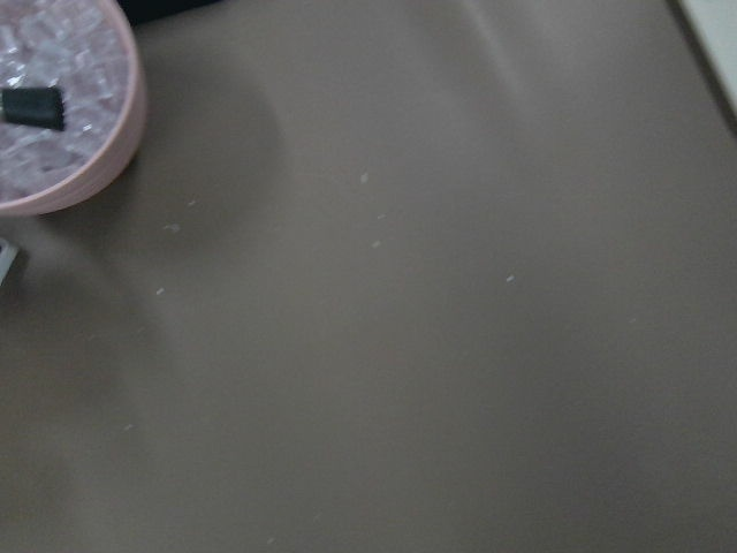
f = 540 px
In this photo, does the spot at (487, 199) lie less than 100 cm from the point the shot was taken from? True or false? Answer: true
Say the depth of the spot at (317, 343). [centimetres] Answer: approx. 42.5 cm
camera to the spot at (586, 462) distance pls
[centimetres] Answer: approx. 41.6 cm
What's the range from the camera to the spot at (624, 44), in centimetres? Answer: approx. 47.2 cm
